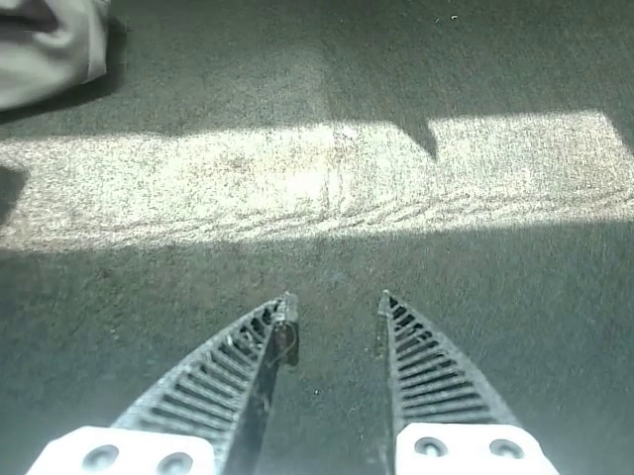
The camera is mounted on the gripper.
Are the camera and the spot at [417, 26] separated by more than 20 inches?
No
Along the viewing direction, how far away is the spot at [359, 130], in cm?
Approximately 30.6 centimetres
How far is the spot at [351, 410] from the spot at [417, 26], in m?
Approximately 0.274 metres
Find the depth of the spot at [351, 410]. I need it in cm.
Approximately 25.1 centimetres
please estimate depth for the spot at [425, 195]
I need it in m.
Approximately 0.296 metres
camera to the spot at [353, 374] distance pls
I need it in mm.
Approximately 257 millimetres
